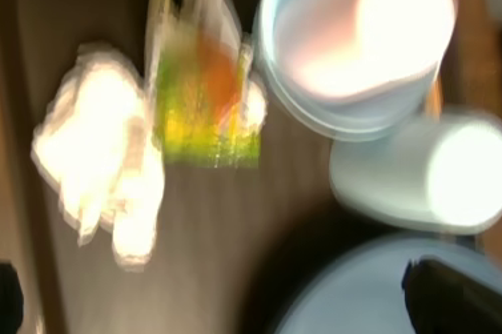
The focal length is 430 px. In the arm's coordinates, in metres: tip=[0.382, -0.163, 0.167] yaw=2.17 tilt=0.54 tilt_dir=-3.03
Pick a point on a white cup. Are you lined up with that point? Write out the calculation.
White cup: at (428, 177)
Going straight down, the gripper lands at: (134, 195)
Error right in the image ~ 0.139 m
Error up in the image ~ 0.014 m
Image right, in the arm's axes = (cos(yaw), sin(yaw)) = (cos(2.17), sin(2.17)) = (-0.564, 0.826)
Image up, in the arm's axes = (-sin(yaw), cos(yaw)) = (-0.826, -0.564)
Move = error right * image right + error up * image up = 0.139 * (-0.564, 0.826) + 0.014 * (-0.826, -0.564) = (-0.090, 0.107) m
Target = tip + move = (0.382, -0.163) + (-0.090, 0.107) = (0.292, -0.056) m
Length of the move = sqrt((-0.090)**2 + 0.107**2) = 0.140 m
Lined up (within 0.02 m)? 0.140 >= 0.02, so no
